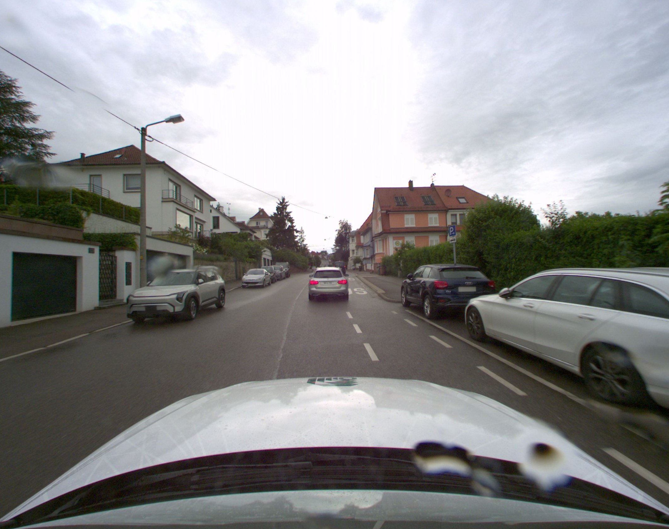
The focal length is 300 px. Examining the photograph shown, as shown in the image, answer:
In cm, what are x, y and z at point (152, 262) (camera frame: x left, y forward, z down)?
(980, 1610, -11)

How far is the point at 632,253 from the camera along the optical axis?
6697 mm

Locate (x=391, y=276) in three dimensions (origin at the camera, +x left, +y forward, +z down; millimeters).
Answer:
(-5190, 28231, 1120)

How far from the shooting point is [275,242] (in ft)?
194

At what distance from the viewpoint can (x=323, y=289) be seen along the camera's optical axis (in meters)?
12.3

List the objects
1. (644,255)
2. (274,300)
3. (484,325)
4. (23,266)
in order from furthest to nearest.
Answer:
(274,300), (23,266), (644,255), (484,325)

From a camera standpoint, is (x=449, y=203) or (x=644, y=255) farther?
(x=449, y=203)

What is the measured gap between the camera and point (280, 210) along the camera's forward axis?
200 ft

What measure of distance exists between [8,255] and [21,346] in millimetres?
3570

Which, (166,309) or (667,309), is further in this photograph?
(166,309)

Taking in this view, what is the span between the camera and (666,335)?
9.09ft

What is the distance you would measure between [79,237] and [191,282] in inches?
200

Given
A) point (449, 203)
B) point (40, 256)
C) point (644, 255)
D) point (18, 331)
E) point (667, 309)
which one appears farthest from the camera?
point (449, 203)

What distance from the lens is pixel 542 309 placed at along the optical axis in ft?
13.9

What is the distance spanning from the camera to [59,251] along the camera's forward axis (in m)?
9.87

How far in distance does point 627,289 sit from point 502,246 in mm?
8565

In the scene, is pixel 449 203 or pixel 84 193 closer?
pixel 84 193

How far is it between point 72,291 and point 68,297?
0.21 m

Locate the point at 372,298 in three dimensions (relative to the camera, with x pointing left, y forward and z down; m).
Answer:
(-1.68, 13.72, 1.49)

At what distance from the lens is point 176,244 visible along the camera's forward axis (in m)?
18.2

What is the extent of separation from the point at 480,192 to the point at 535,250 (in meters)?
40.7

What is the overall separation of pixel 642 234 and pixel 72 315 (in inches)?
626

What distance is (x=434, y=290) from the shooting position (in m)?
8.10
